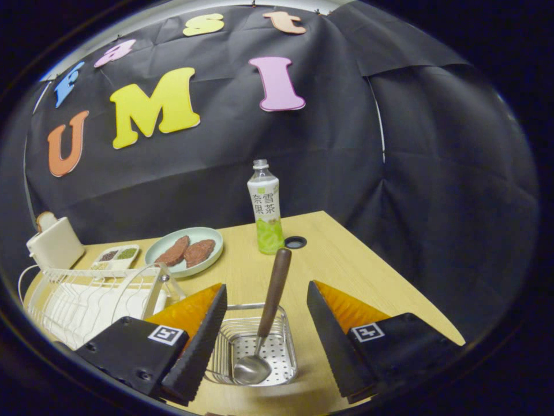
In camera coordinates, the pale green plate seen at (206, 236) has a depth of 19.0 in.
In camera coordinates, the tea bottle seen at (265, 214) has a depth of 13.6 in.
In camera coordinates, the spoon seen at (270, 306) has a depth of 4.5 in.
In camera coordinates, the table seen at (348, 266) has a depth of 12.9 in.
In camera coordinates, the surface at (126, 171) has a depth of 19.4 in.
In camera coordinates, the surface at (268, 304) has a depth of 4.5 in.
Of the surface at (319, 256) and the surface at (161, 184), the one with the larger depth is the surface at (161, 184).
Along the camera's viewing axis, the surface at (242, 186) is 24.6 in out.
